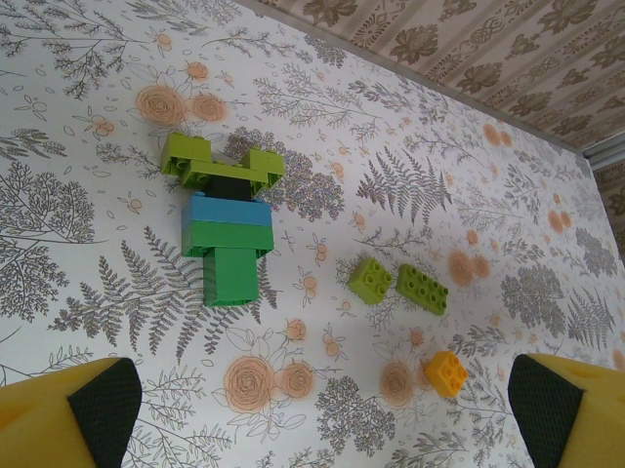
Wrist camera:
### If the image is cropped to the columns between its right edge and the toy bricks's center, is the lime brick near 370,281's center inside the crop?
yes

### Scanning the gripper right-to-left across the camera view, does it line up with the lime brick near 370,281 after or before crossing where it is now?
before

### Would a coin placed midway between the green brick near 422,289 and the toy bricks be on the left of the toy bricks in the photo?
no

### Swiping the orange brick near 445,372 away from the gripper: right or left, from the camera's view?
right

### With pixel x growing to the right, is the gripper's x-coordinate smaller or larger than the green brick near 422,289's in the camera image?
smaller

